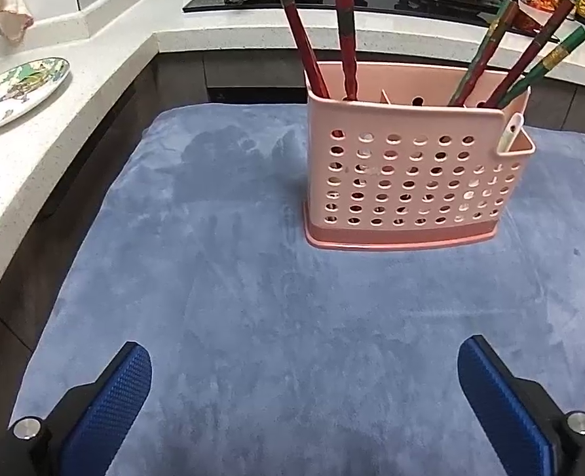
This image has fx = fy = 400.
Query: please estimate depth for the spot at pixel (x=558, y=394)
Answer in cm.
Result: 24.8 cm
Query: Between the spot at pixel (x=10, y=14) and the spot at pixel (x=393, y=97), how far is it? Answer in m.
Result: 0.685 m
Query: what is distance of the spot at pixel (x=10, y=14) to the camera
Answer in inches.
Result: 19.9 in
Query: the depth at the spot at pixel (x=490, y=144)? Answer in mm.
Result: 264 mm
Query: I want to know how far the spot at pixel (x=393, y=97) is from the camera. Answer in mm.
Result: 302 mm
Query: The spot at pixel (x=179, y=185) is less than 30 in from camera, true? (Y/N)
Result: Y
